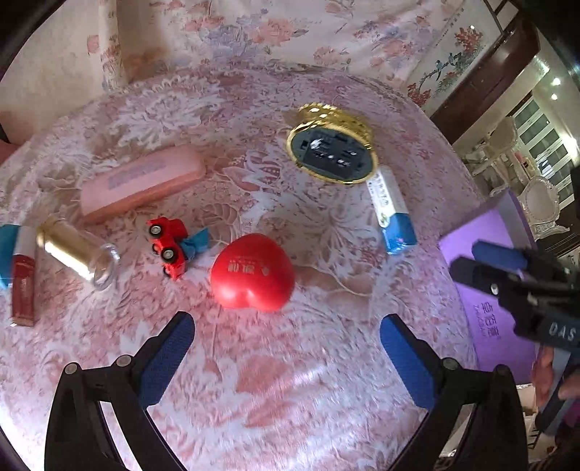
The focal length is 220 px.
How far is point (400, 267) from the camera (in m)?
0.245
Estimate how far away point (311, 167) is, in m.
0.246
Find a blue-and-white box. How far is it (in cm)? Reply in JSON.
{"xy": [393, 212], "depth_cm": 23.4}
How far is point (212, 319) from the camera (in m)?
0.180
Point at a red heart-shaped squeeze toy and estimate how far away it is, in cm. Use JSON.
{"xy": [253, 272], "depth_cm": 16.1}
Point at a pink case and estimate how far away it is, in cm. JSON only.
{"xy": [141, 180], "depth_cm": 17.8}
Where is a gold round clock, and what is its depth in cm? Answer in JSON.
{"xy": [332, 144], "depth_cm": 21.2}
